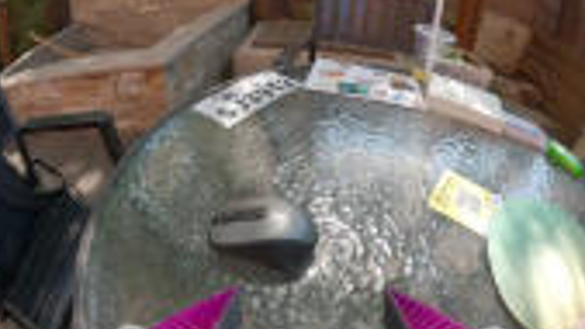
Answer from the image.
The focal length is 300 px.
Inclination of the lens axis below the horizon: 39°
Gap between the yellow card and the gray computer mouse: 148 millimeters
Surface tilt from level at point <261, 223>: 17°
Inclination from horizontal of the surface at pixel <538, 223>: 1°
